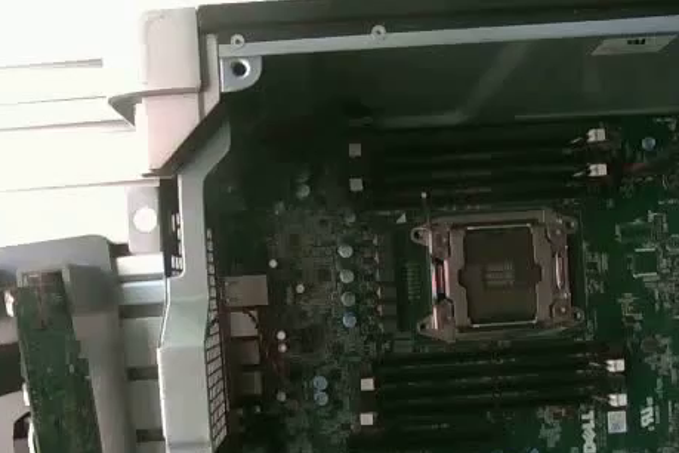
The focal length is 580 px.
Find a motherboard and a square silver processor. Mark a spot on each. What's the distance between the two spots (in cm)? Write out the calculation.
Motherboard: pixel (480, 339), depth ≈ 35.2 cm
Square silver processor: pixel (500, 277), depth ≈ 35.2 cm
Difference in the image plane ≈ 4.0 cm
Depth difference = 35.2 − 35.2 = 0.0 cm
Straight-line distance = √(difference in the image plane² + depth difference²) = √(4.0² + 0.0²) = 4.0 cm
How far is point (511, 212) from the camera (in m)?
0.35
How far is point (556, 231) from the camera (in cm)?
35.1
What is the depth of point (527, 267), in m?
0.35
